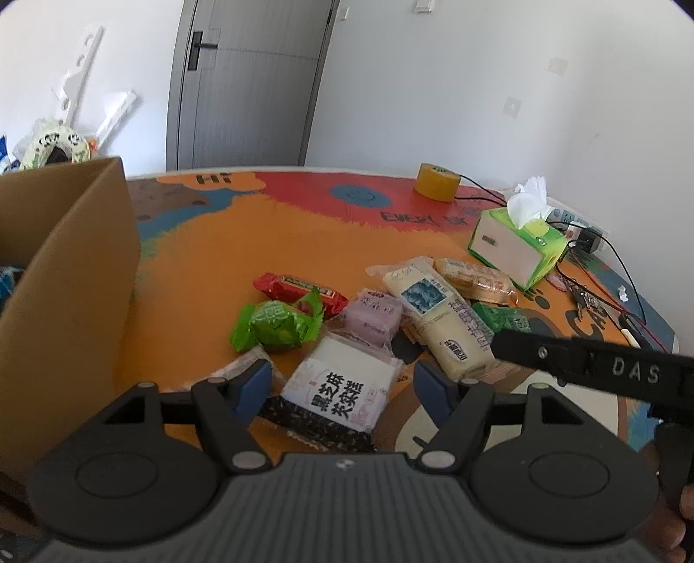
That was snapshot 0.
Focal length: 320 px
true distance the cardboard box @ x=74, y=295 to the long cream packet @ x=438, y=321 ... 0.218 m
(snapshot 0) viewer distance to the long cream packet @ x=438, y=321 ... 0.224 m
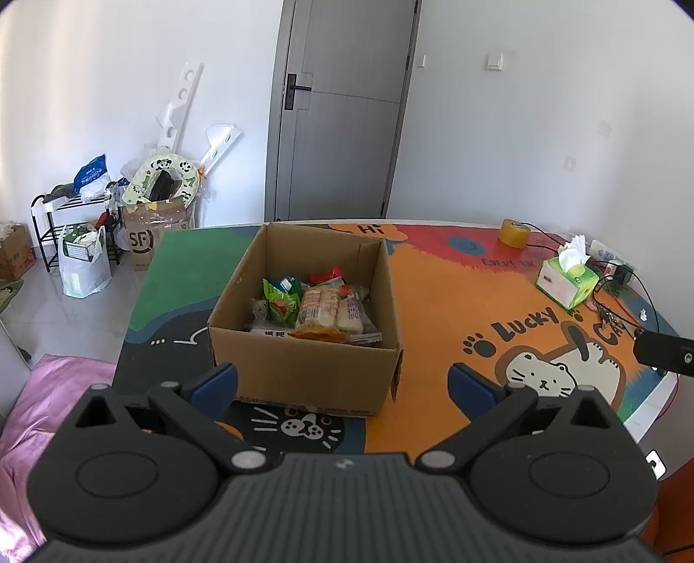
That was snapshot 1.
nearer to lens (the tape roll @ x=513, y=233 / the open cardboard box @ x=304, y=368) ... the open cardboard box
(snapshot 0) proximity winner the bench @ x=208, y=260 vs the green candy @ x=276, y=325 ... the green candy
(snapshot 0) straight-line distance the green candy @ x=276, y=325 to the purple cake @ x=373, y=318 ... 0.064 m
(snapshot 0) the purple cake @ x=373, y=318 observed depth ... 0.210 m
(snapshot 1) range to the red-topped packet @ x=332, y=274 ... 0.389 m
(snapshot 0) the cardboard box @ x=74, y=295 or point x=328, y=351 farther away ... point x=328, y=351
